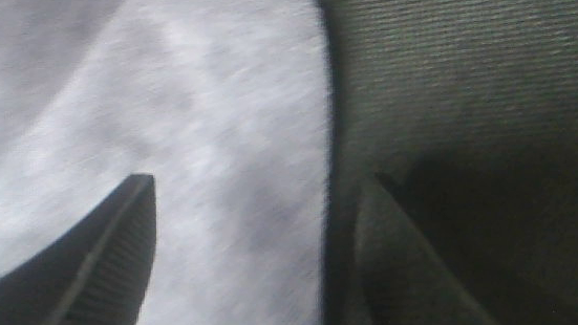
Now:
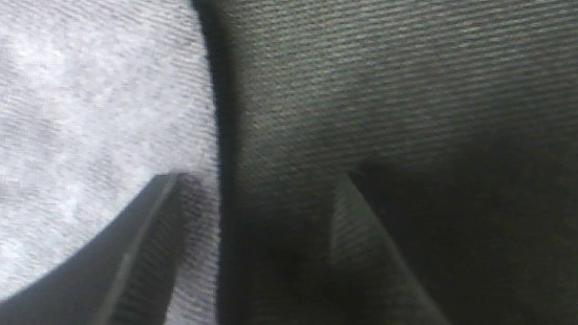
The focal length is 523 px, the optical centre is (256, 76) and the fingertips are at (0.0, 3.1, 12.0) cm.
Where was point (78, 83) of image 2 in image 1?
[215, 65]
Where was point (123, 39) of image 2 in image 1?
[255, 30]
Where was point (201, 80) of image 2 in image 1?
[320, 68]
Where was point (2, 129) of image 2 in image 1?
[152, 98]
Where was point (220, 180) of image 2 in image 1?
[329, 154]
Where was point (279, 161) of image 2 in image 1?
[380, 144]
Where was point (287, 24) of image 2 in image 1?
[393, 25]
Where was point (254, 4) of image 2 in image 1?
[363, 6]
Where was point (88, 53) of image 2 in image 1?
[225, 41]
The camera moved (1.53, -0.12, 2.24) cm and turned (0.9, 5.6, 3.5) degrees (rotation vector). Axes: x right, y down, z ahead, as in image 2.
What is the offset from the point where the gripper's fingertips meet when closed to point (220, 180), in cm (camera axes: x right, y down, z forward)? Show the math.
Match in image 1: (329, 154)
Lens distortion: small
Corrected for the turn = (329, 154) rotated by (-0.9, -5.6, -3.5) degrees = (282, 159)
Shift in x = 282 - 220 = 62 px
Pixels from centre = 282 - 256 = 26 px
Depth = (focal length · move right - pixels from centre · move ahead) / shift = (523 · 1.53 - 26 · 2.24) / 62 = (800.19 - 58.24) / 62 = 741.95 / 62 = 12.0 cm
Right of the camera = (x - centre x) · depth / focal length = (220 - 256) · 12.0 / 523 = -0.8 cm
Down from the camera = (y - centre y) · depth / focal length = (180 - 76) · 12.0 / 523 = 2.4 cm
Offset = (right, down, depth) - fingertips = (-0.8, 2.4, 12.0) - (0.0, 3.1, 12.0) = (-0.8, -0.7, 0.0) cm
Between the fingers? yes
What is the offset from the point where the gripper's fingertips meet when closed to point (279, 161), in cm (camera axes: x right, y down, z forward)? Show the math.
Match in image 1: (380, 144)
Lens distortion: small
Corrected for the turn = (380, 144) rotated by (-0.9, -5.6, -3.5) degrees = (331, 145)
Shift in x = 331 - 279 = 52 px
Pixels from centre = 331 - 256 = 75 px
Depth = (focal length · move right - pixels from centre · move ahead) / shift = (523 · 1.53 - 75 · 2.24) / 52 = (800.19 - 168) / 52 = 632.19 / 52 = 12.2 cm
Right of the camera = (x - centre x) · depth / focal length = (279 - 256) · 12.2 / 523 = 0.5 cm
Down from the camera = (y - centre y) · depth / focal length = (161 - 76) · 12.2 / 523 = 2.0 cm
Offset = (right, down, depth) - fingertips = (0.5, 2.0, 12.2) - (0.0, 3.1, 12.0) = (0.5, -1.1, 0.2) cm
Between the fingers? maybe
